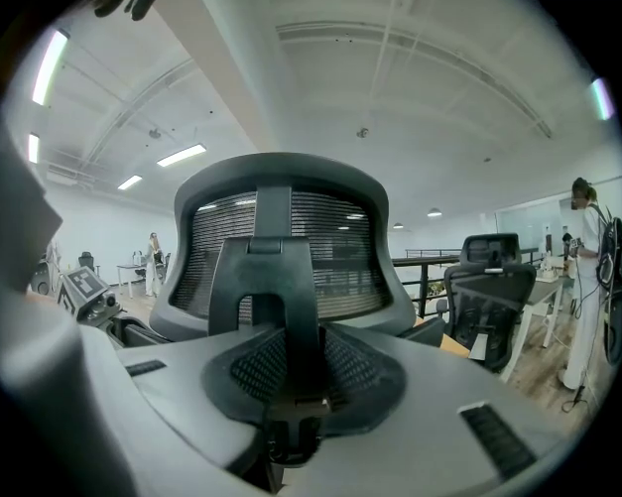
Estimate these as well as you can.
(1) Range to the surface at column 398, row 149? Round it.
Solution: The surface at column 398, row 149 sits about 284 cm away.
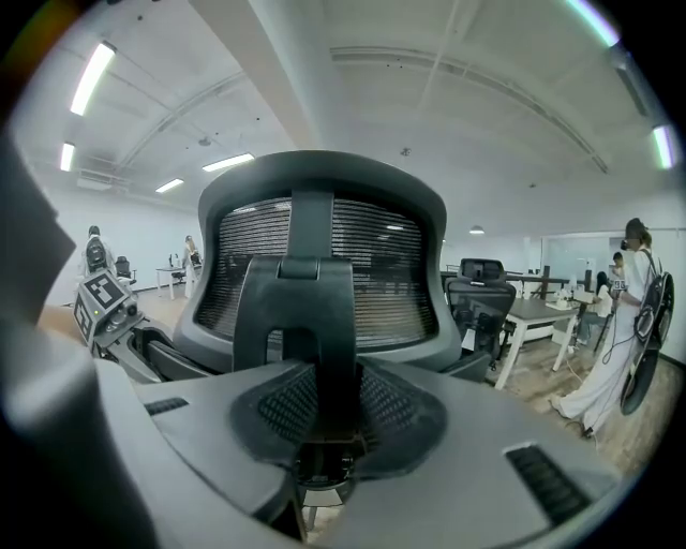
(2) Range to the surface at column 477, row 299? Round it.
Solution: The surface at column 477, row 299 sits about 94 cm away.
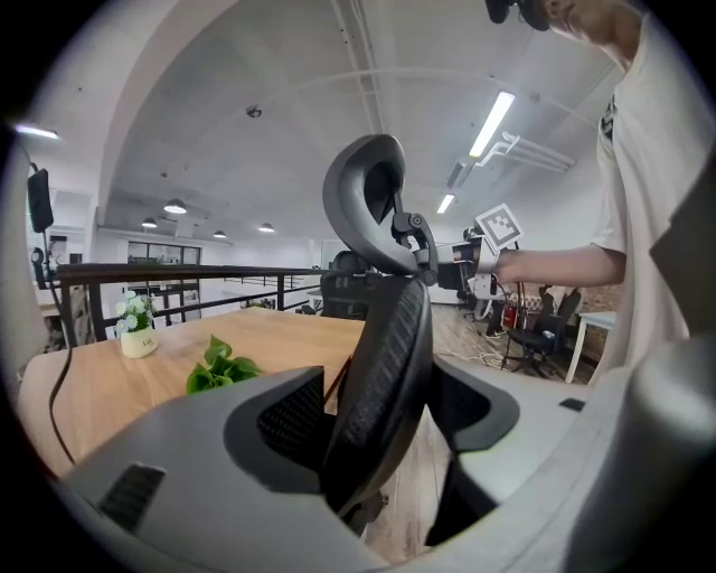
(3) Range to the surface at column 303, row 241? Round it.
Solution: The surface at column 303, row 241 sits about 564 cm away.
